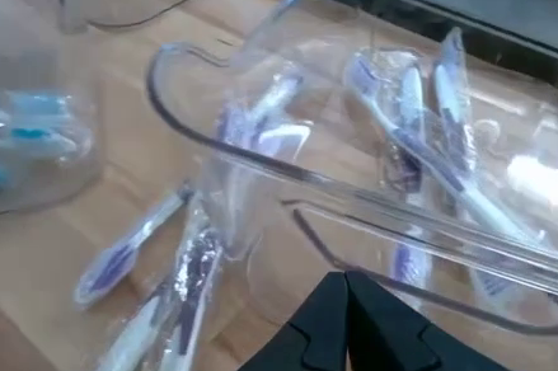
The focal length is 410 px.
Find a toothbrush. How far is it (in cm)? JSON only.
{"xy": [109, 267], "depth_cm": 17.8}
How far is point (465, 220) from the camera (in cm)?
20.9
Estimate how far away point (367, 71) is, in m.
0.289
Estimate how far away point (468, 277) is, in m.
0.188
